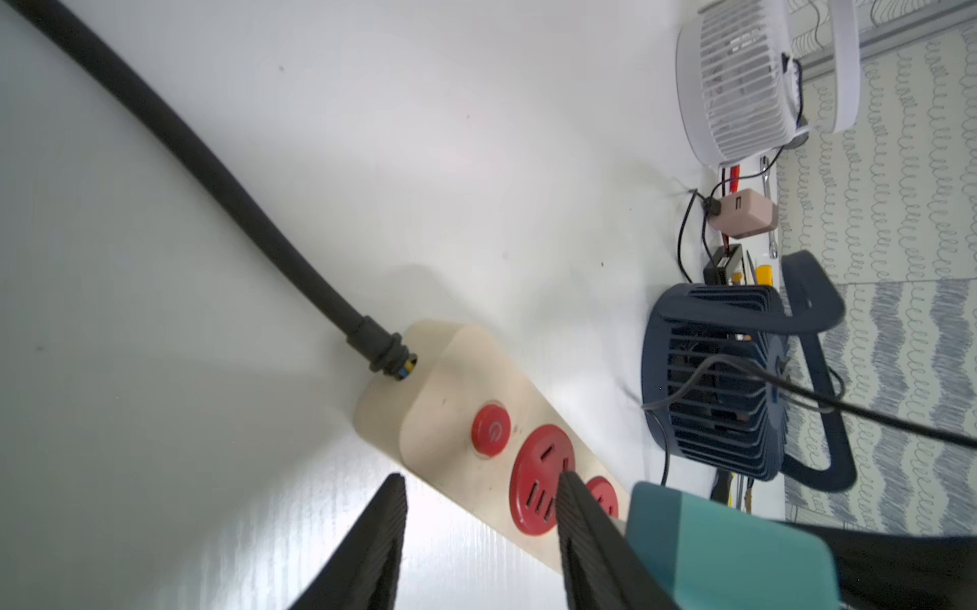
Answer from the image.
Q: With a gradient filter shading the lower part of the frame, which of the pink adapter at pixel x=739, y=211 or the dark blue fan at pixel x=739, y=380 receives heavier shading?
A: the dark blue fan
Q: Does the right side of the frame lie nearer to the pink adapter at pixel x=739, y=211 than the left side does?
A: yes
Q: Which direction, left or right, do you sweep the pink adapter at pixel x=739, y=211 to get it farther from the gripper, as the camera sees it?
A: right
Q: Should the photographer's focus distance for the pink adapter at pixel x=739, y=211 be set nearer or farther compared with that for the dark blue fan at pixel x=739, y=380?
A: farther
